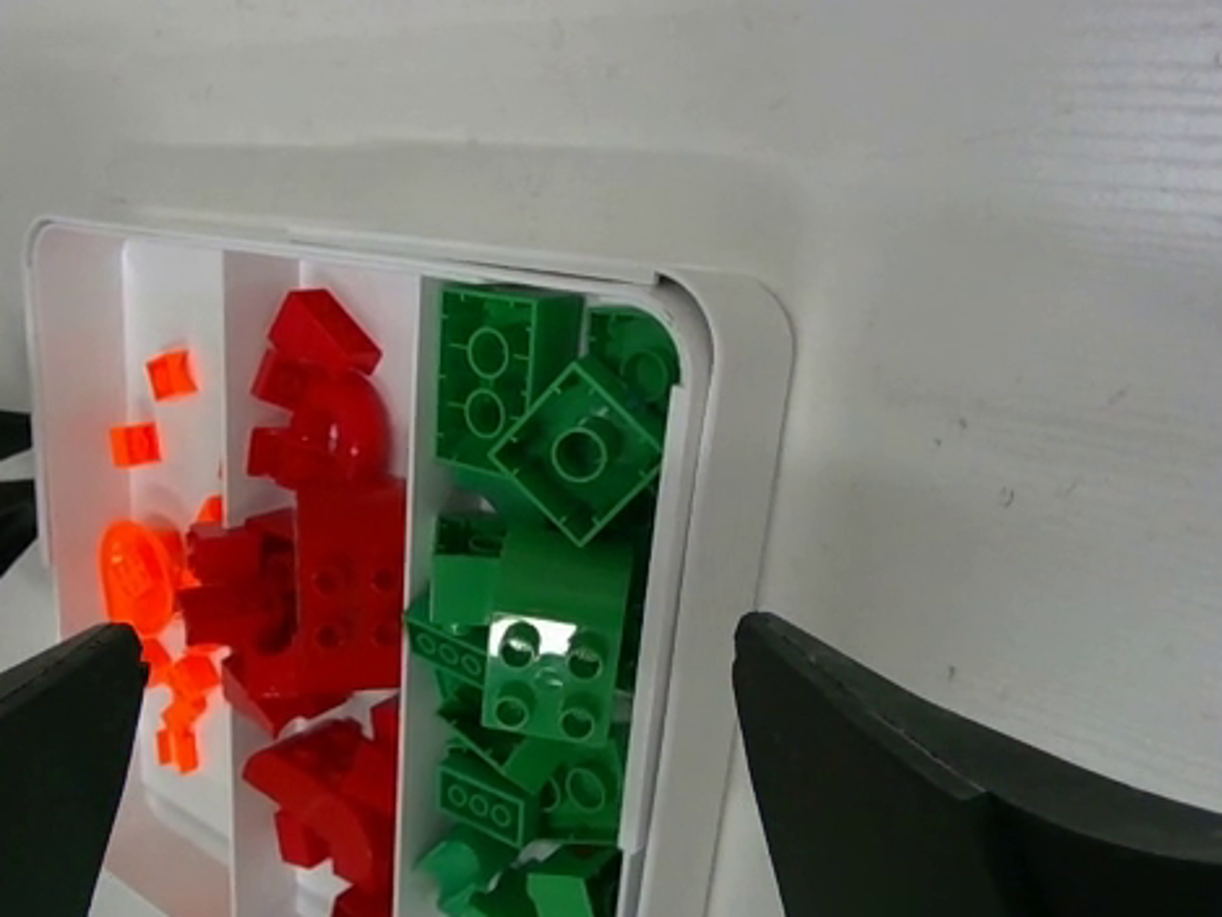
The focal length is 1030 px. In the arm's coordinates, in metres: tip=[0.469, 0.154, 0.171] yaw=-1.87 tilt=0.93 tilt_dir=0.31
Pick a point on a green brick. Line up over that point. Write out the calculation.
Green brick: at (584, 449)
Spot straight below the gripper: (791, 512)
Error right in the picture ≈ -0.035 m
Error up in the picture ≈ 0.018 m
Picture right, in the arm's axes = (cos(yaw), sin(yaw)) = (cos(-1.87), sin(-1.87)) = (-0.295, -0.956)
Picture up, in the arm's axes = (-sin(yaw), cos(yaw)) = (0.956, -0.295)
Move = error right × picture right + error up × picture up = -0.035 × (-0.295, -0.956) + 0.018 × (0.956, -0.295) = (0.028, 0.028) m
Goal = tip + move = (0.469, 0.154) + (0.028, 0.028) = (0.497, 0.182) m
Length of the move = √(0.028² + 0.028²) = 0.040 m
Lined up to begin with (within 0.02 m)? 0.040 ≥ 0.02, so no
